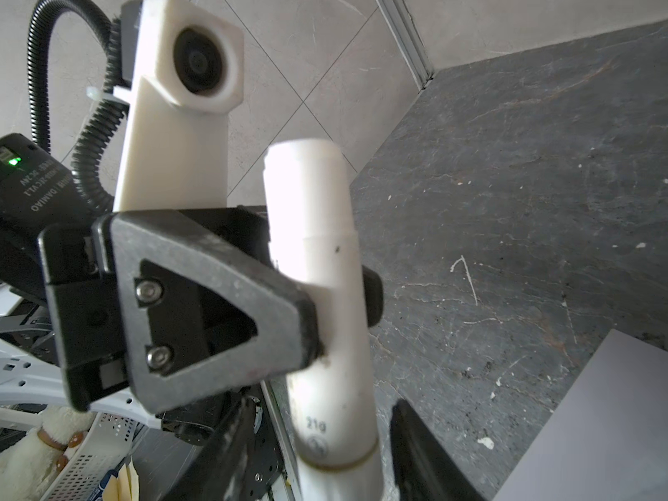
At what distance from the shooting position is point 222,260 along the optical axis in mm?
73

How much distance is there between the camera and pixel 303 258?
68mm

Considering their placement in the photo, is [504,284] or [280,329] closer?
[280,329]

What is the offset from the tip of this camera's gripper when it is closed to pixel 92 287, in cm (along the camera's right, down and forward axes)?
(-8.0, -3.8, 0.1)

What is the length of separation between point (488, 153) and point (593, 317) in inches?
10.42

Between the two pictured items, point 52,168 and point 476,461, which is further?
point 476,461

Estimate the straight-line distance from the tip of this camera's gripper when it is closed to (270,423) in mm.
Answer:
392

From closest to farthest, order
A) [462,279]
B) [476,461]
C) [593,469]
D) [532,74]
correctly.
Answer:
[593,469] → [476,461] → [462,279] → [532,74]

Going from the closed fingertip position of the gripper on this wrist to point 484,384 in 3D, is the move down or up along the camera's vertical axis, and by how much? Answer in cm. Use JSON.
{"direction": "down", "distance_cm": 7.3}

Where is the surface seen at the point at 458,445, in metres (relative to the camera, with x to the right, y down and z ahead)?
(0.116, 0.171, 0.269)

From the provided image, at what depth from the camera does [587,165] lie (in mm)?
333

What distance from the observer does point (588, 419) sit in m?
0.226

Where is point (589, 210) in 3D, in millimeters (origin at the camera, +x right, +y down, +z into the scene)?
(267, -39, 306)

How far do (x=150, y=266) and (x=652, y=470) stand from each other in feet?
1.051

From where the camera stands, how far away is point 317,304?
2.66 inches

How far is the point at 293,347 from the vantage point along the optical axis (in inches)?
2.50

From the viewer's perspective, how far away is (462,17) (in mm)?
570

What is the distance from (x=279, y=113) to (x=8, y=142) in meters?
0.537

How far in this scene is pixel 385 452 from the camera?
304mm

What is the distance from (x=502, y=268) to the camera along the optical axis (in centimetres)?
33.1

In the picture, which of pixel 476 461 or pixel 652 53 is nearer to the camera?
pixel 476 461

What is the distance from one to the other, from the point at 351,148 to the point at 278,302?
71.0 centimetres

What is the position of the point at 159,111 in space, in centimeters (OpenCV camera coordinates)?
(-7.0, -5.2, 10.9)

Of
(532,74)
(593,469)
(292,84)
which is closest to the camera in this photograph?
(593,469)

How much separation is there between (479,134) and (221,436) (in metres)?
0.531

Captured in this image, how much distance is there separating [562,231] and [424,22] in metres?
0.567

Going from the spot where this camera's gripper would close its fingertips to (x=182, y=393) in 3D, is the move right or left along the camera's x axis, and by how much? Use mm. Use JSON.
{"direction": "left", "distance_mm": 43}
